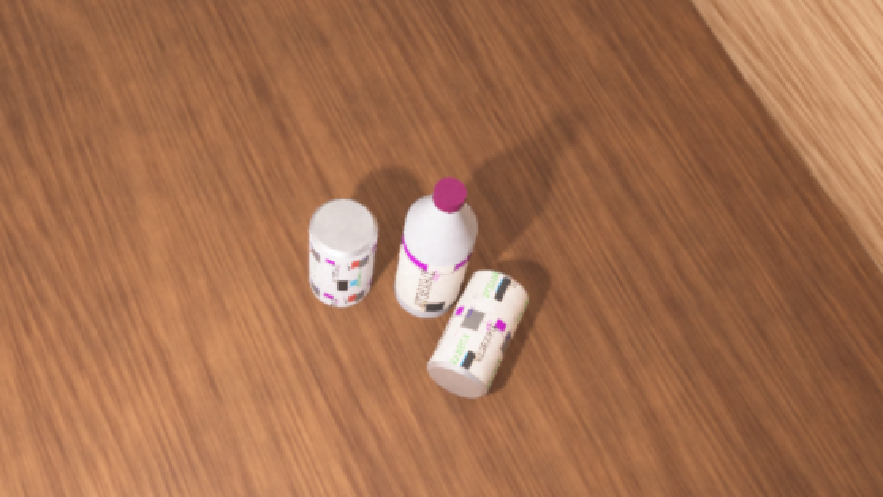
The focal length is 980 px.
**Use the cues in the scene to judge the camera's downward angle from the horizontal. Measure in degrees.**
61 deg

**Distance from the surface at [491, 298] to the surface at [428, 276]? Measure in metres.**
0.076 m

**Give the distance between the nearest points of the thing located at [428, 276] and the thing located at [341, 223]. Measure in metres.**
0.025 m

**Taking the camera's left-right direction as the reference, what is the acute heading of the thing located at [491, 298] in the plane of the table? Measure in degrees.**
66 deg

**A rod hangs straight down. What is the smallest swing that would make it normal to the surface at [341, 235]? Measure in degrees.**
0 deg

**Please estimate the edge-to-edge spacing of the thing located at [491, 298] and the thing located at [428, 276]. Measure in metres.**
0.005 m

